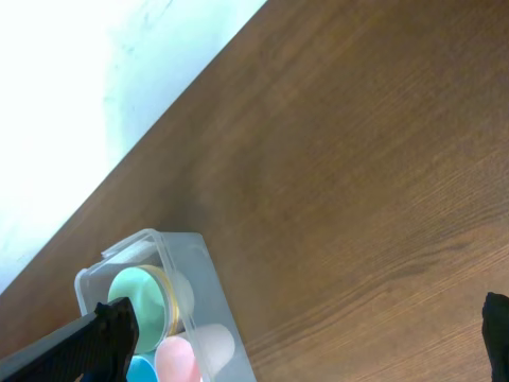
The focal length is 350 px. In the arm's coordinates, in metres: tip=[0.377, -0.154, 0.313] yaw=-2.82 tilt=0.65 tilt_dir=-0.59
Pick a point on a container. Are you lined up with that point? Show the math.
Container: at (171, 250)
Spot straight below the gripper: (424, 240)
Gap right in the picture ≈ -0.306 m
Gap up in the picture ≈ -0.021 m
Picture right, in the arm's axes = (cos(yaw), sin(yaw)) = (cos(-2.82), sin(-2.82)) = (-0.949, -0.316)
Picture up, in the arm's axes = (-sin(yaw), cos(yaw)) = (0.316, -0.949)
Move = gap right × picture right + gap up × picture up = -0.306 × (-0.949, -0.316) + (-0.021) × (0.316, -0.949) = (0.284, 0.117) m
Goal = tip + move = (0.377, -0.154) + (0.284, 0.117) = (0.661, -0.037) m
Length of the move = √(0.284² + 0.117²) = 0.307 m
Lined up (within 0.02 m)? 0.307 ≥ 0.02, so no
